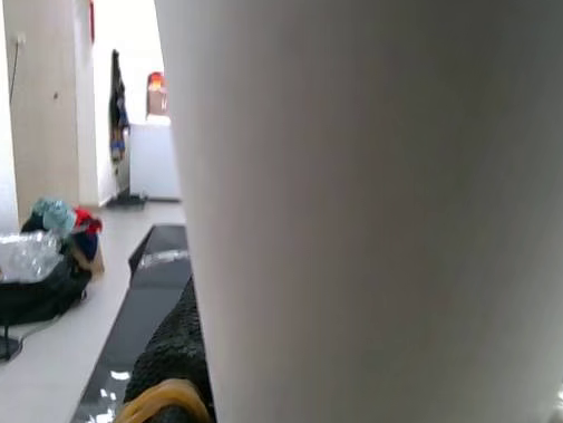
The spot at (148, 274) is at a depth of 730mm.
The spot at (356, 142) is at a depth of 51mm.
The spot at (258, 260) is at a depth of 58mm.
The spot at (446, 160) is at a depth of 51mm.
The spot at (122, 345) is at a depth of 516mm.
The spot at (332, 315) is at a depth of 55mm.
